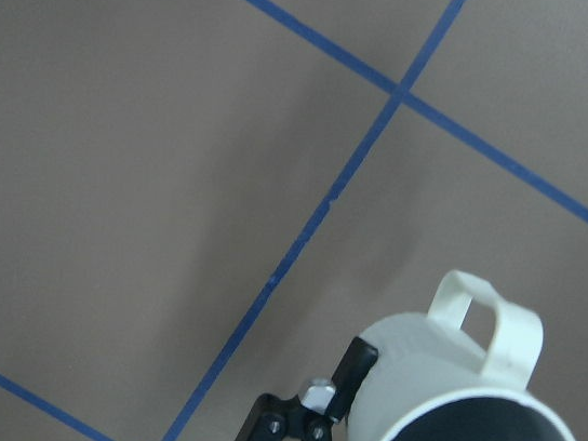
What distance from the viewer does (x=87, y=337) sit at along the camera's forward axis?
438 mm

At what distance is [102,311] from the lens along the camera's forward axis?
1.422 feet

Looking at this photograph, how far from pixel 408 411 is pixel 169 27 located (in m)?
0.335

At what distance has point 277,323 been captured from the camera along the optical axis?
0.429m

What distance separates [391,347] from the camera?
222 mm

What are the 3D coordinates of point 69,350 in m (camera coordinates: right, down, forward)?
(-0.195, 0.113, 0.441)

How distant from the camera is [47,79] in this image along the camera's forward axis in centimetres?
40.2

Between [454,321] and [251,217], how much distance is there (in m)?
0.211

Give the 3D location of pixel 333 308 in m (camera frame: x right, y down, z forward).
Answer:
(0.033, 0.074, 0.425)

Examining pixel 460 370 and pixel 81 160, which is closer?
pixel 460 370

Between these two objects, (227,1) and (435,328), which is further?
(227,1)

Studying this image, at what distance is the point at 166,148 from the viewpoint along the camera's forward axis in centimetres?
40.8

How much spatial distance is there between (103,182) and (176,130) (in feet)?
0.247

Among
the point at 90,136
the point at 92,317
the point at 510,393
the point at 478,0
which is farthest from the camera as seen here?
the point at 92,317

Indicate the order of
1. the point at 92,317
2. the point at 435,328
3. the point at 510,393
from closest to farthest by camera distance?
the point at 510,393 → the point at 435,328 → the point at 92,317

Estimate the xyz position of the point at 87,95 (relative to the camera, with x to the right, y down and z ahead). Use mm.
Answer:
(-166, -100, 403)

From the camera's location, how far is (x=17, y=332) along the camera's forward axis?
17.31 inches

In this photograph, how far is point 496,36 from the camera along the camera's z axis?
0.383m

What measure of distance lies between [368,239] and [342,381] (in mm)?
204

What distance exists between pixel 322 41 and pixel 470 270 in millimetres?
221

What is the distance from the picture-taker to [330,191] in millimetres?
409

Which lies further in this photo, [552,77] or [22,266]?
[22,266]

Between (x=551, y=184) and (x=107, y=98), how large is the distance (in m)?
0.362
